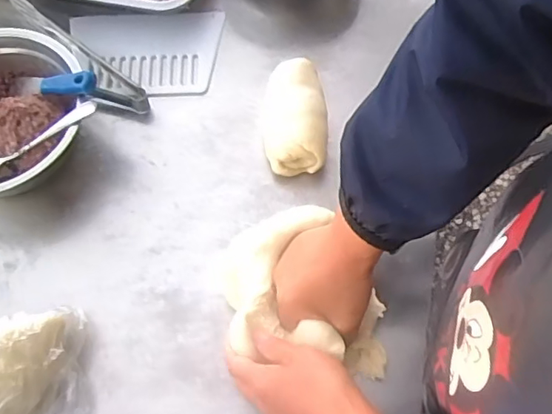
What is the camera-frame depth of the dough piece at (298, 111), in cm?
56.6
